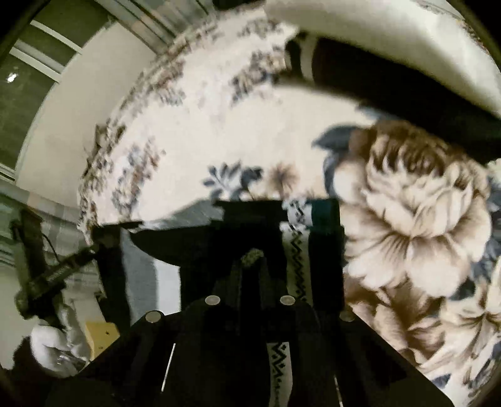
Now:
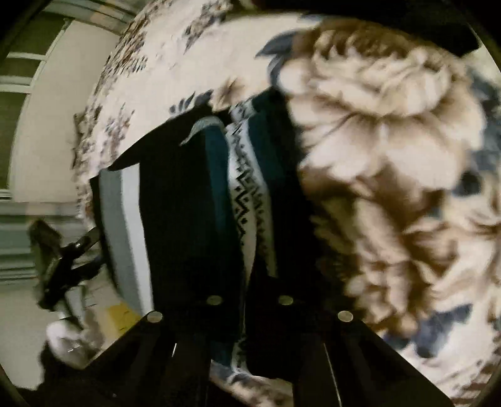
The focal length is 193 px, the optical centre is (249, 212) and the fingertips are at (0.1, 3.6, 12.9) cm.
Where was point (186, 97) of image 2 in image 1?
[230, 164]
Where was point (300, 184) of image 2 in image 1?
[339, 288]
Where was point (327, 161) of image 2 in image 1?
[362, 272]
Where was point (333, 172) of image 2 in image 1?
[364, 282]
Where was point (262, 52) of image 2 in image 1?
[318, 143]
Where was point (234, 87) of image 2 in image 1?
[286, 175]
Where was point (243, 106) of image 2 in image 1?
[300, 210]
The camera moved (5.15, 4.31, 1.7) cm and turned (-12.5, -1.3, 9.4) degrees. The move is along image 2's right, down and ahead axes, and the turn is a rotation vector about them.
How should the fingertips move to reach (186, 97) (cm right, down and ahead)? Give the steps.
In image 1: (230, 164)
Lens distortion: too large to triangulate
Depth ~ 21.9 cm
Right of the camera ~ -8.5 cm
Down from the camera ~ -15.6 cm
Offset = (right, down, depth) - fingertips = (-8.5, -15.6, 21.9) - (0.1, 3.6, 12.9) = (-8.6, -19.2, 9.0) cm
Is that point where the fingertips would close? no
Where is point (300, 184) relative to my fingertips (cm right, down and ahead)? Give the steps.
In image 1: (339, 288)
Lens distortion: too large to triangulate
Depth ~ 14.8 cm
Right of the camera = (x - centre x) * depth / focal length = (300 - 249) * 14.8 / 193 = 3.9 cm
Down from the camera = (y - centre y) * depth / focal length = (184 - 212) * 14.8 / 193 = -2.1 cm
Offset = (right, down, depth) - fingertips = (3.9, -2.1, 14.8) - (0.1, 3.6, 12.9) = (3.8, -5.7, 1.9) cm
Is that point where the fingertips would close? no
